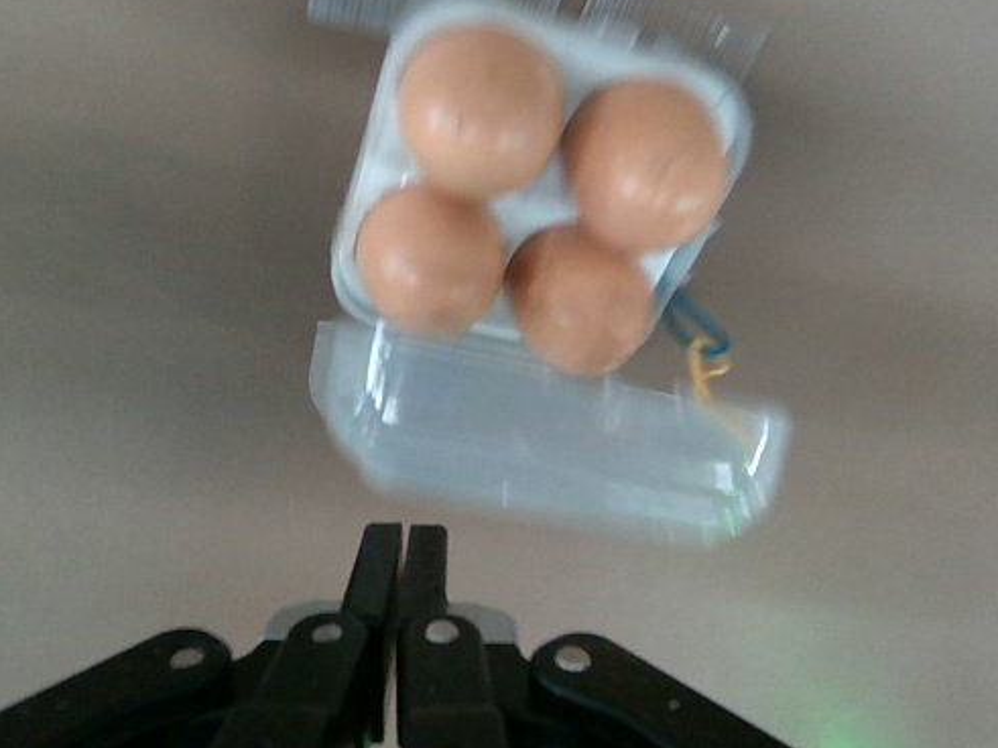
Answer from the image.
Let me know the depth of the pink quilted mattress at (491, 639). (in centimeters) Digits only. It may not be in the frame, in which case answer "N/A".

N/A

Point to a brown egg. It may not be in the frame, in which case answer "N/A".

(480, 110)

